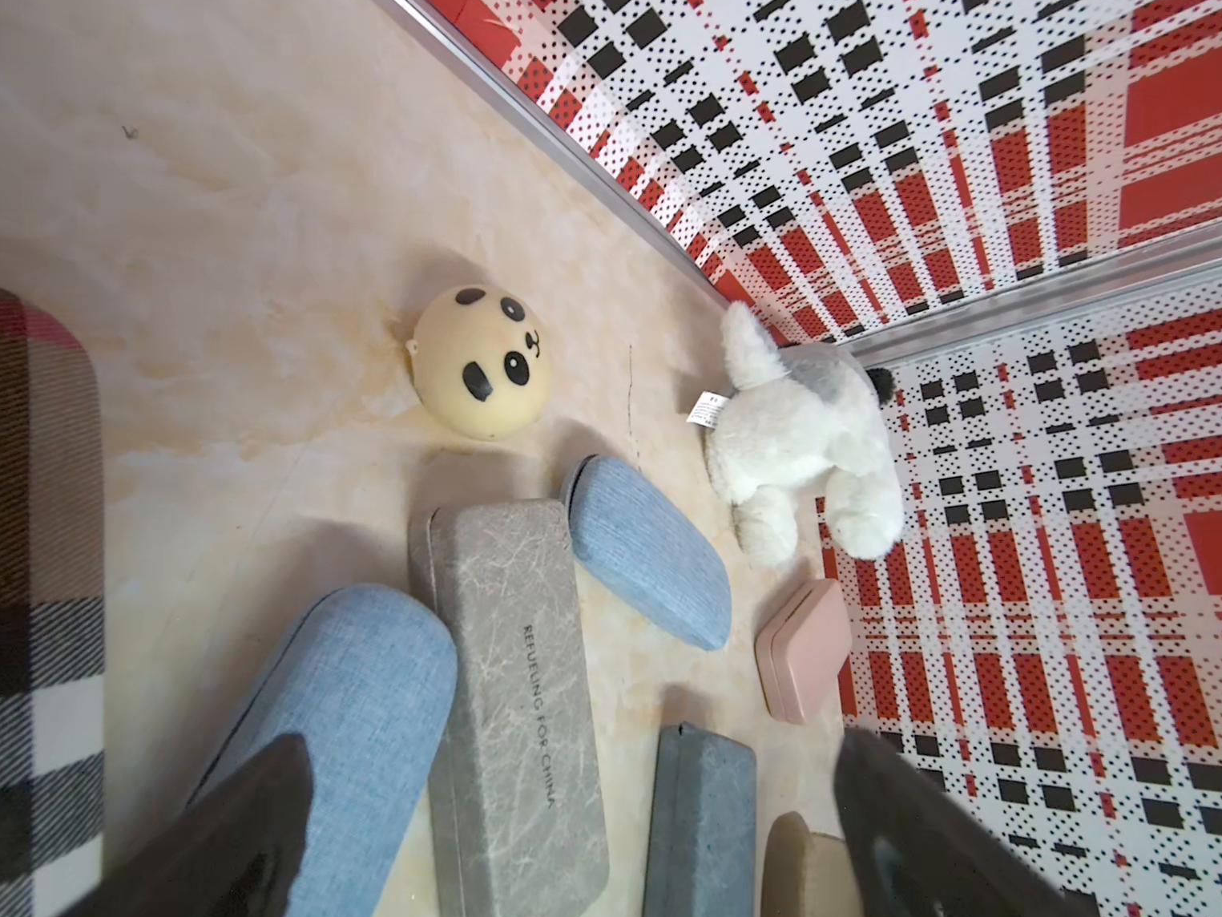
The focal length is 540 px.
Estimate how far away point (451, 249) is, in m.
0.278
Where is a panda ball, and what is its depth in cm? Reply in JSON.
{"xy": [479, 350], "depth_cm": 22.8}
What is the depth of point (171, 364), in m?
0.176
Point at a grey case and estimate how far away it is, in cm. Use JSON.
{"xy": [699, 891], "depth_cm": 27.9}
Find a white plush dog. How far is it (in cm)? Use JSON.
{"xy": [800, 424], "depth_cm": 38.2}
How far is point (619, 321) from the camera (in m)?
0.386
